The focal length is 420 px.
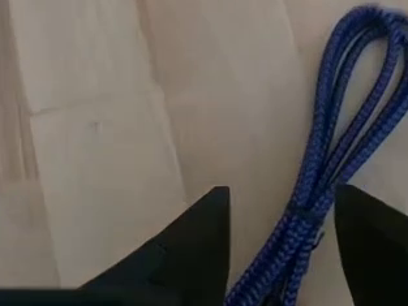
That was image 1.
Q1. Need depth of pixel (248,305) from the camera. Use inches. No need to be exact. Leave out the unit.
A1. 5

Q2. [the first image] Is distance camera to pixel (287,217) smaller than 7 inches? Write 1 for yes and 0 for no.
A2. 1

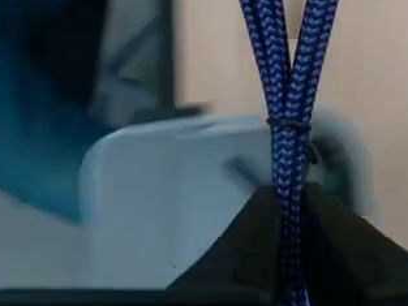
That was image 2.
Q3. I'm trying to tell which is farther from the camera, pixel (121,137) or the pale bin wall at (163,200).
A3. pale bin wall at (163,200)

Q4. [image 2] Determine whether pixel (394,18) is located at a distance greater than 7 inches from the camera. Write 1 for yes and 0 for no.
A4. 1

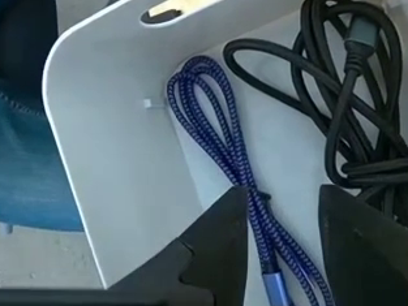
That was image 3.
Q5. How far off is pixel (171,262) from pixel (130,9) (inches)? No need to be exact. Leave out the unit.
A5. 4

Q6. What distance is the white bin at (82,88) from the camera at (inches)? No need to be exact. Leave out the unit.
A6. 7

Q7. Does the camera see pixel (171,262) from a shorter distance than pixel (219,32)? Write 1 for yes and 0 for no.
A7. 1

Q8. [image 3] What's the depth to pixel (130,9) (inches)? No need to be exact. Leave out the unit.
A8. 6

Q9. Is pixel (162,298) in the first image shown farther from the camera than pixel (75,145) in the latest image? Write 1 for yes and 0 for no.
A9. 0

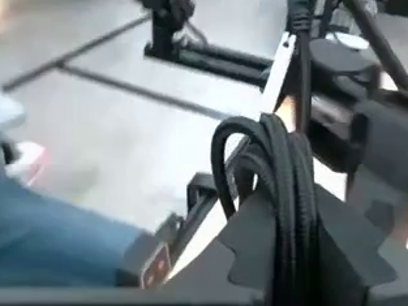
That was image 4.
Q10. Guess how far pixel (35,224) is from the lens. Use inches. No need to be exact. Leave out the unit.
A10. 28

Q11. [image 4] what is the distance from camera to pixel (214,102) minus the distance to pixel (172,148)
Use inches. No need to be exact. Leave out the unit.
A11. 14

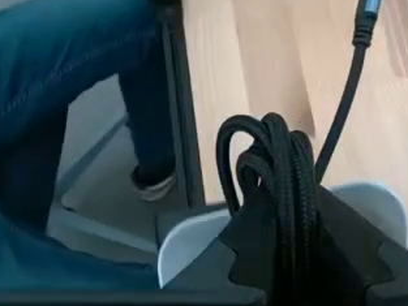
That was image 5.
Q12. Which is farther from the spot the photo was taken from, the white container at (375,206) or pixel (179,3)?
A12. pixel (179,3)

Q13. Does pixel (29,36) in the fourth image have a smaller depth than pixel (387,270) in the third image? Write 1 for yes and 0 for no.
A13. 0

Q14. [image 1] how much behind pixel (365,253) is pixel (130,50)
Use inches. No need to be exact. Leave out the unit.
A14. 2

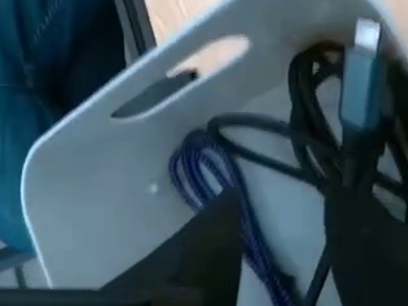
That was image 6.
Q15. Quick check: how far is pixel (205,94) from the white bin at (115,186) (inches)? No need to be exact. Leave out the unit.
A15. 2

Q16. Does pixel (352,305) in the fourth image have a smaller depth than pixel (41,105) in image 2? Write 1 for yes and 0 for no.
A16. 1

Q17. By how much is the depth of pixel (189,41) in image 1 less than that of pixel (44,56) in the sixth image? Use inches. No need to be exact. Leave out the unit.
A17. 19

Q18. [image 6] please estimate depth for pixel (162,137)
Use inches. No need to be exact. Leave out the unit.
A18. 7

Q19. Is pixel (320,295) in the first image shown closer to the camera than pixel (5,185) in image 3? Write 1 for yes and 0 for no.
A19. 1

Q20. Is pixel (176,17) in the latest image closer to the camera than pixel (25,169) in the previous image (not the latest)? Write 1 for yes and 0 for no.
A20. 1

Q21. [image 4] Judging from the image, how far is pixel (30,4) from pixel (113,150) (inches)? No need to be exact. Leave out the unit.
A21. 89

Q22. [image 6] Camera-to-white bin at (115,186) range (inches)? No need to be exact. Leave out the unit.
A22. 7

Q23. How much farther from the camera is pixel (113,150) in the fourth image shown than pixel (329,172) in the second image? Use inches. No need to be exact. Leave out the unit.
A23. 70

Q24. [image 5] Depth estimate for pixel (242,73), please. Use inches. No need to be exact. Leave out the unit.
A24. 13

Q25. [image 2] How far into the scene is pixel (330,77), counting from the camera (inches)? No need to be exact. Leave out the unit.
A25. 9

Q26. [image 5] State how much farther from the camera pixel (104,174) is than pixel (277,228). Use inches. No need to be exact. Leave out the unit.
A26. 43

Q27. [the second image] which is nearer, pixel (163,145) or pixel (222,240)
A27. pixel (222,240)

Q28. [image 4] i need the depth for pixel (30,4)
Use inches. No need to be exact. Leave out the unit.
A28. 142

